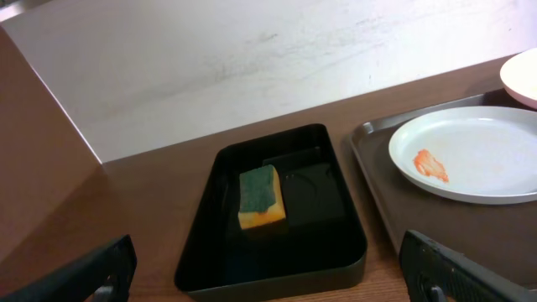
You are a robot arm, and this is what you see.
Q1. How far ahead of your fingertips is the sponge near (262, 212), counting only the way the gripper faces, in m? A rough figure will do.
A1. 0.20 m

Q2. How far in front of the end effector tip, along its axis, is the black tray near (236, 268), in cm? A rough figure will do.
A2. 15 cm

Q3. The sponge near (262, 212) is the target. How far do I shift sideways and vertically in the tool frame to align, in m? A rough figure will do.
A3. Left: 0.01 m / down: 0.14 m

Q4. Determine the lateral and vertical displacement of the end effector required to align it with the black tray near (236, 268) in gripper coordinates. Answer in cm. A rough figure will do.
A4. Left: 4 cm / down: 18 cm

